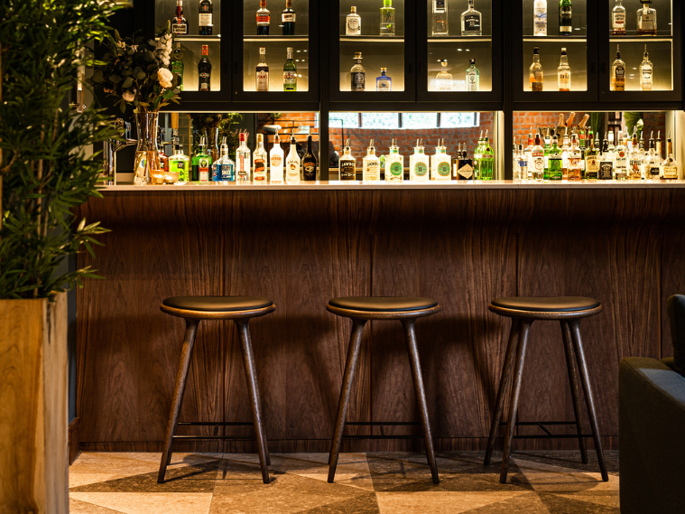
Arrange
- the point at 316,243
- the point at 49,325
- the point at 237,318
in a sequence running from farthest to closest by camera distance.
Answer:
the point at 316,243
the point at 237,318
the point at 49,325

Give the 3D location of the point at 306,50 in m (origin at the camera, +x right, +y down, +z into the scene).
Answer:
(-0.22, -1.24, 4.18)

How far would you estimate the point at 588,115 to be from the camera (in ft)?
14.2

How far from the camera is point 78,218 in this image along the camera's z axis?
2640mm

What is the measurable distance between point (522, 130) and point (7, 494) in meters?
3.76

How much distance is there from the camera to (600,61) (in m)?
4.10

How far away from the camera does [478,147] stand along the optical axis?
434cm

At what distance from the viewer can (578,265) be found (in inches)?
108

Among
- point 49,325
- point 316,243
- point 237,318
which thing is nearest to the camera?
point 49,325

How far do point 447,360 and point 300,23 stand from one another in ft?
7.92

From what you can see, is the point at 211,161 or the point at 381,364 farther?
the point at 211,161

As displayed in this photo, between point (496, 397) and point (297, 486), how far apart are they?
0.78 m

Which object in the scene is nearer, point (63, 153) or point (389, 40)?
point (63, 153)

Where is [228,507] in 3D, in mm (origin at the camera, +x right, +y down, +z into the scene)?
(-365, 804, 2236)

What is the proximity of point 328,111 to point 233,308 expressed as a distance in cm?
211

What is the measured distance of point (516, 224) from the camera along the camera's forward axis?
2.69 meters

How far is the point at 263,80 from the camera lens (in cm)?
414

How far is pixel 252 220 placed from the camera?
2.64m

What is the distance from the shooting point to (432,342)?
2757 mm

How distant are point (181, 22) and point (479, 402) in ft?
9.42

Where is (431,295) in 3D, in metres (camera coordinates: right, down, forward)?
(0.36, 0.15, 2.76)

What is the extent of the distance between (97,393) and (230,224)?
0.86 metres

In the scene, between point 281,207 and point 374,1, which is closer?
point 281,207
